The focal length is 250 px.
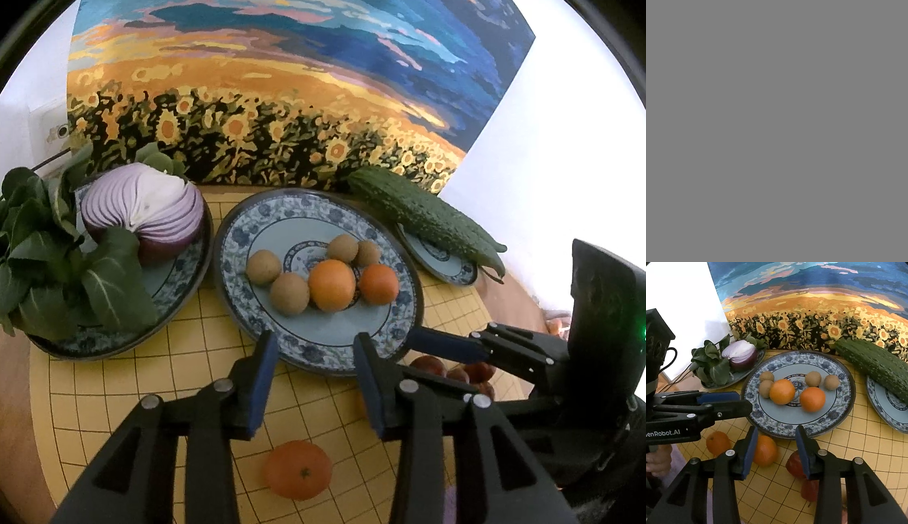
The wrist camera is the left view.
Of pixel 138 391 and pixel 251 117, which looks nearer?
pixel 138 391

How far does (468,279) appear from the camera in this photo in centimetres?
27.4

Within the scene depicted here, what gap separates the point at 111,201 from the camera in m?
0.106

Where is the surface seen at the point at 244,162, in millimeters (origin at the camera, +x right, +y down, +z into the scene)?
(-75, -99, 222)

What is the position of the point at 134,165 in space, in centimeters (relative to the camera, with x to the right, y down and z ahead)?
(-12.9, -7.0, 12.7)

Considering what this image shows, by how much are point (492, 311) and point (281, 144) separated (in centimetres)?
34.1

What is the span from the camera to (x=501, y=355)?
12.8 centimetres

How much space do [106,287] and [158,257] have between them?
0.138 feet

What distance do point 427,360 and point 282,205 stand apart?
178 millimetres

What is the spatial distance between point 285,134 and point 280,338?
0.602 feet

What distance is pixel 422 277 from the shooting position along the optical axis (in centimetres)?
25.6

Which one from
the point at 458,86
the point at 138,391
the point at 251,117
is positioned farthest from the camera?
the point at 458,86

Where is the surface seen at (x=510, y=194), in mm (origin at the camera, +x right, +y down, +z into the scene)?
(323, -121, 329)

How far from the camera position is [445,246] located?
27.6 cm

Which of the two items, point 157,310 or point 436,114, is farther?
point 436,114

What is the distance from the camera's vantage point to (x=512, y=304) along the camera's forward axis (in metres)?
0.335

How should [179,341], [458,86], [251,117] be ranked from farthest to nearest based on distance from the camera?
[458,86] > [251,117] > [179,341]

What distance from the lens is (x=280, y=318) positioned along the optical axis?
157 mm

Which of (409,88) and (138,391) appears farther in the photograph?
(409,88)

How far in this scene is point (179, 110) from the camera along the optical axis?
0.152 meters

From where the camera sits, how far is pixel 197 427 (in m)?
0.052

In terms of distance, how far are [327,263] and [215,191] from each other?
0.465 feet

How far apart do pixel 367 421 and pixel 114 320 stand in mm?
162
